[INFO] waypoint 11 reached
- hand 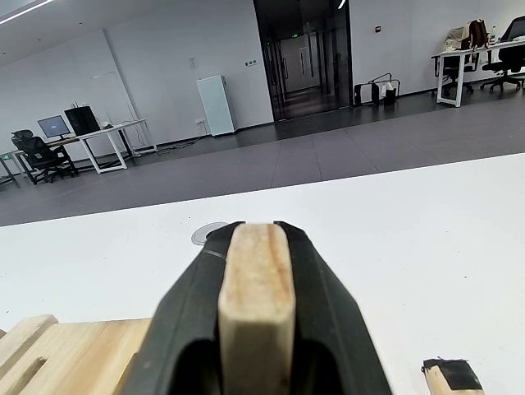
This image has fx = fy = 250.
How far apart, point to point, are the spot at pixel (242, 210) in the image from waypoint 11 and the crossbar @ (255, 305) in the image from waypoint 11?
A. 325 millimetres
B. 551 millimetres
A
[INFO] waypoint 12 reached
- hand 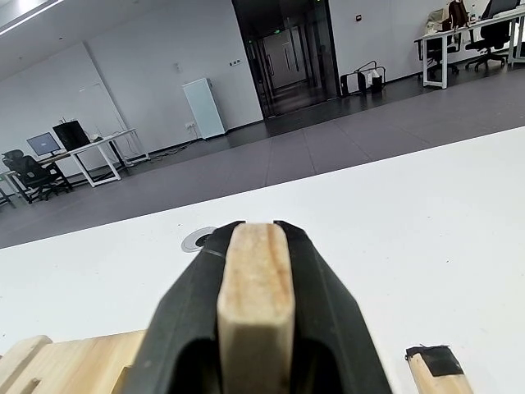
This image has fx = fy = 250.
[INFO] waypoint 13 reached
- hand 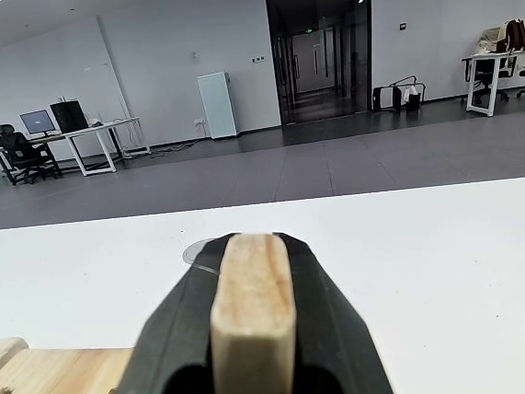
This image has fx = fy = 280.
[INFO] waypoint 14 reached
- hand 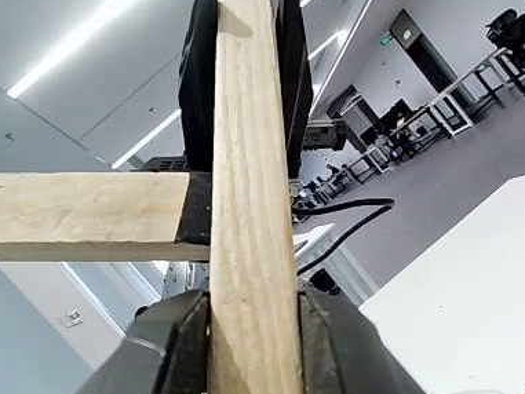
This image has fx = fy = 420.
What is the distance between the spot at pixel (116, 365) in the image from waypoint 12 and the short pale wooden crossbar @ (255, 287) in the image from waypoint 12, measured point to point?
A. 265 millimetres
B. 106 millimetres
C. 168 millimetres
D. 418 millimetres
C
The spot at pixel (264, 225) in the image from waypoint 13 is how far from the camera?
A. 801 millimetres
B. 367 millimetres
B
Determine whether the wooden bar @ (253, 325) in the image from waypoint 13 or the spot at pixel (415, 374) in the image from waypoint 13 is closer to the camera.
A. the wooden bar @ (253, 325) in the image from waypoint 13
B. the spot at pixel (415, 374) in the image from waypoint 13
A
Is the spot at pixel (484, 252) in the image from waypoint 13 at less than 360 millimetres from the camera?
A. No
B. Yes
B
